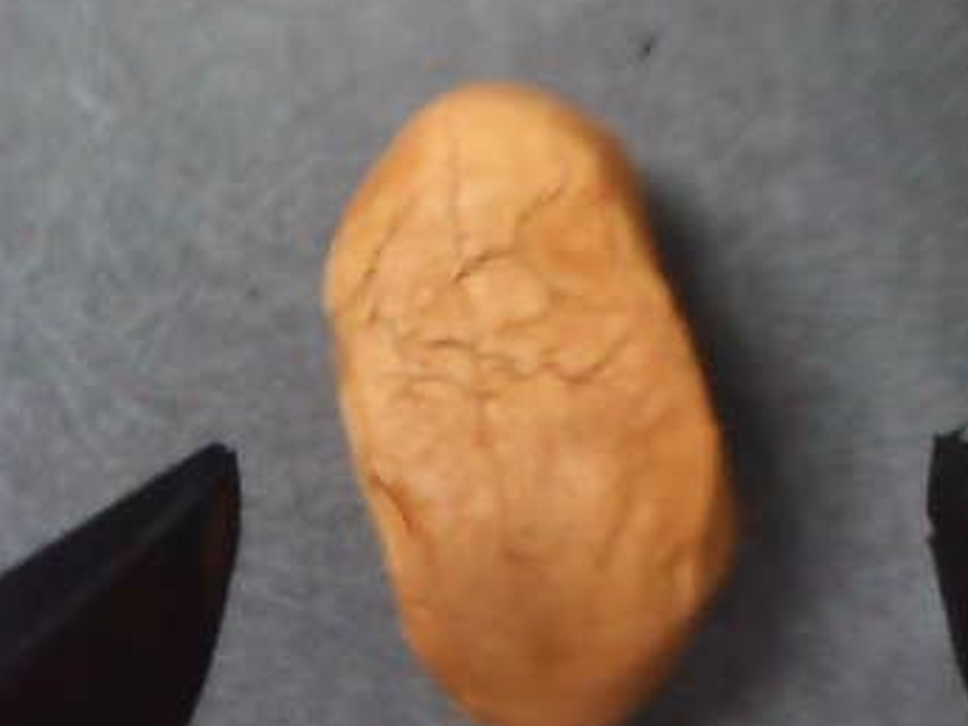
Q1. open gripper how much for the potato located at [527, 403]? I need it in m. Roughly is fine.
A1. 0.05 m

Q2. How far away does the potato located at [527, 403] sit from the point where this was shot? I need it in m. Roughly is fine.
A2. 0.16 m

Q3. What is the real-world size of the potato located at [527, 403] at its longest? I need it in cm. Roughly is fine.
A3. 9 cm

